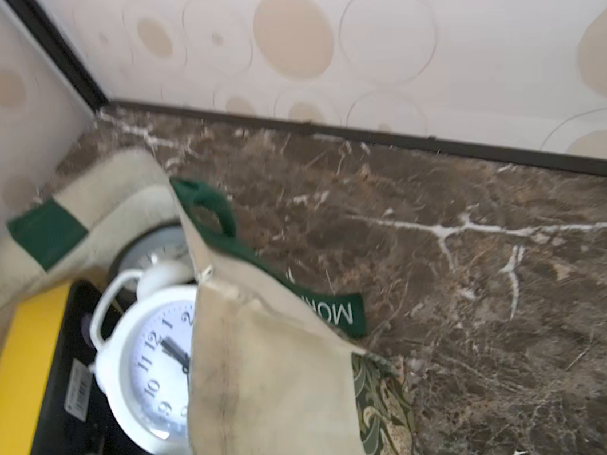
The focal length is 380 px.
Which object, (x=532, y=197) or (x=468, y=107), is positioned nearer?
(x=532, y=197)

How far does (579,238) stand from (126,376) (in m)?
0.40

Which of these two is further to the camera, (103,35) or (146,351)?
(103,35)

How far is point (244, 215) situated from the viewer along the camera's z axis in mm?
475

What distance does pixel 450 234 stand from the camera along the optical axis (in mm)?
407

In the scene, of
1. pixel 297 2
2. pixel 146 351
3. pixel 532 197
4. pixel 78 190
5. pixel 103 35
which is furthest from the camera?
pixel 103 35

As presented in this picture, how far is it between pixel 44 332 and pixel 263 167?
342mm

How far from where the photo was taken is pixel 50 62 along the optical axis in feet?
2.11

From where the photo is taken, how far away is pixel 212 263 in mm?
186

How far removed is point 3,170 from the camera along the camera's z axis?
601mm

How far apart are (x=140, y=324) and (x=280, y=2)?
38.3 centimetres

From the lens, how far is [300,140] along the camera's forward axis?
0.52 meters

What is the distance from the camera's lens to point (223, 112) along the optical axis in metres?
0.62

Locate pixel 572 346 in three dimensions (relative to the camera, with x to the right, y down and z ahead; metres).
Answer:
(0.217, 0.093, 0.332)

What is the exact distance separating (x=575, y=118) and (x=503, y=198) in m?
0.10

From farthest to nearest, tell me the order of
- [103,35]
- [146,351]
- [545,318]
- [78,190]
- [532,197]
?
[103,35], [532,197], [545,318], [78,190], [146,351]

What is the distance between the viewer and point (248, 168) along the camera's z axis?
51.7 centimetres

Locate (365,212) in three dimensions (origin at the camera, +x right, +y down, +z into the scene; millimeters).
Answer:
(67, -14, 440)

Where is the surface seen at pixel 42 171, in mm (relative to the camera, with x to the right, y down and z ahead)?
(-477, -95, 662)

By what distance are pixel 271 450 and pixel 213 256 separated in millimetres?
94

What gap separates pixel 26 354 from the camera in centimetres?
20.4

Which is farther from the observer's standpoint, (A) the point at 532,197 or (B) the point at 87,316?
(A) the point at 532,197

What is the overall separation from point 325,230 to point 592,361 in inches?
10.00
